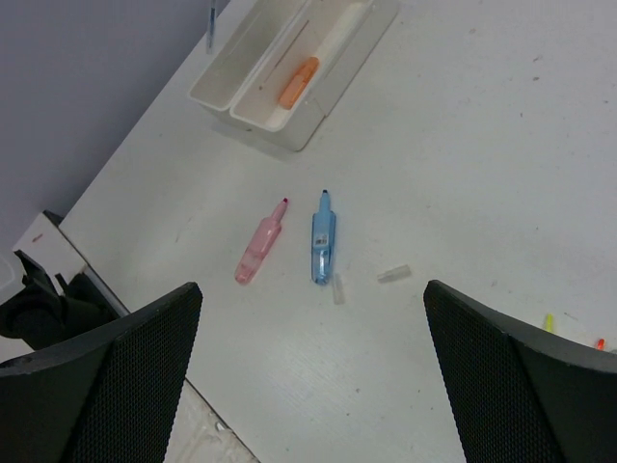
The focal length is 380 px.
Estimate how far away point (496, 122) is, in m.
0.403
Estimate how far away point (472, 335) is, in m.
0.107
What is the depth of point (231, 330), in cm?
43.6
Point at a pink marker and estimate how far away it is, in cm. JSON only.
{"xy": [257, 253], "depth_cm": 44.9}
